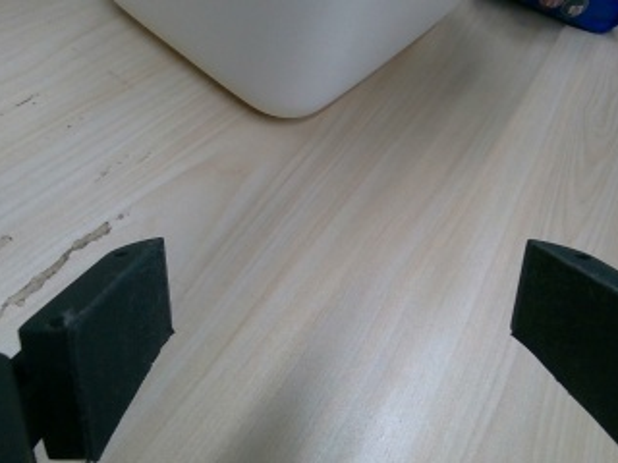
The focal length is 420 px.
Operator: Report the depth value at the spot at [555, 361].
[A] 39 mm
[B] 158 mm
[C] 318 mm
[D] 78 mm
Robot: D
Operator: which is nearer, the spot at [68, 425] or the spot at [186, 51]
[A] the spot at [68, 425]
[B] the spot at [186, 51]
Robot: A
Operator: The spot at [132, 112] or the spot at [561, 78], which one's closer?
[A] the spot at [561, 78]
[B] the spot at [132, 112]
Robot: B
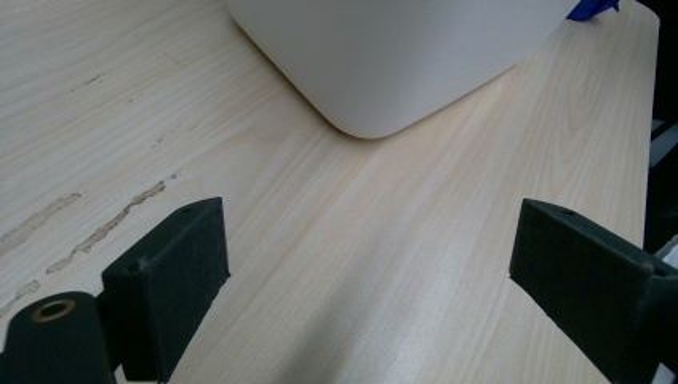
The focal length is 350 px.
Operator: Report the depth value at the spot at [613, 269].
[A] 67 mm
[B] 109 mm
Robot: A
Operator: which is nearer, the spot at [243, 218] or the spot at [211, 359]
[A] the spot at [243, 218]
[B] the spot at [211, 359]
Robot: B
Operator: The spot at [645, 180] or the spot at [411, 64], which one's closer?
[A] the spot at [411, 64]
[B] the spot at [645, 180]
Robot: A
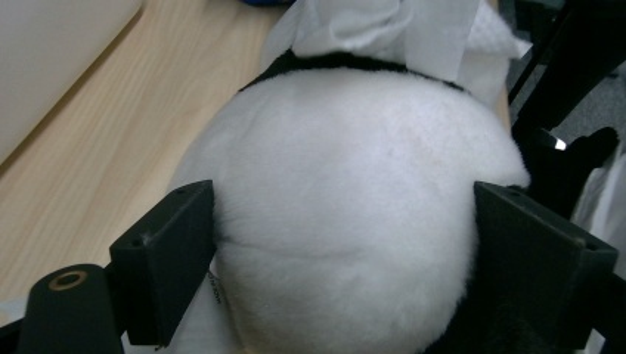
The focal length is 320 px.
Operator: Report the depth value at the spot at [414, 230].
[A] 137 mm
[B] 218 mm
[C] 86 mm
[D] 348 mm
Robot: C
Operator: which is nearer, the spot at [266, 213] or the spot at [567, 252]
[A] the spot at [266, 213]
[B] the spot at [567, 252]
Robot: B
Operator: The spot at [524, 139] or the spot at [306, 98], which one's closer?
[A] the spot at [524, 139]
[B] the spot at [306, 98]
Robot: B
